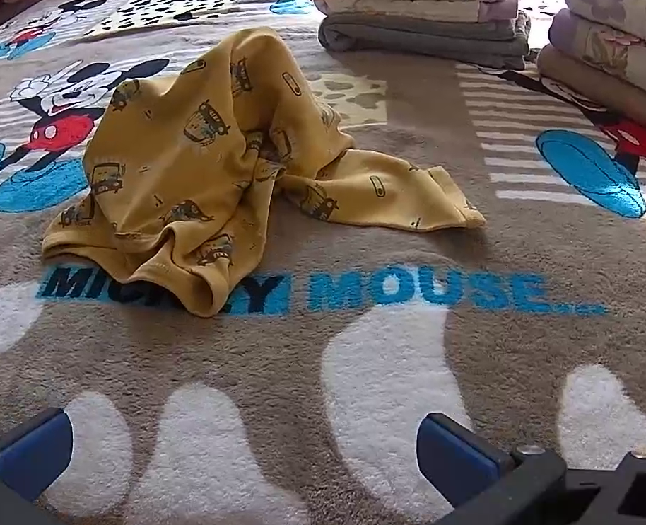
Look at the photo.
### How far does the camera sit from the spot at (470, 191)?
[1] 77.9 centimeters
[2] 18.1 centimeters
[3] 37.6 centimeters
[3] 37.6 centimeters

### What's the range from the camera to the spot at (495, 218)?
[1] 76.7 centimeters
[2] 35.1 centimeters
[2] 35.1 centimeters

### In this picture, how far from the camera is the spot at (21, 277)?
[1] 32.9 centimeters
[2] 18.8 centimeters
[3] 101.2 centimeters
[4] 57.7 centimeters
[1] 32.9 centimeters

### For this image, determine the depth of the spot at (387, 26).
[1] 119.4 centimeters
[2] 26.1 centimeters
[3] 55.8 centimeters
[3] 55.8 centimeters

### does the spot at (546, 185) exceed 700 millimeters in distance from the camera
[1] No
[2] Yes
[1] No

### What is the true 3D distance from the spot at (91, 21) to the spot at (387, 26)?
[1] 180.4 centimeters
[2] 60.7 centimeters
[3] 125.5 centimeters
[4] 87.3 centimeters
[2] 60.7 centimeters

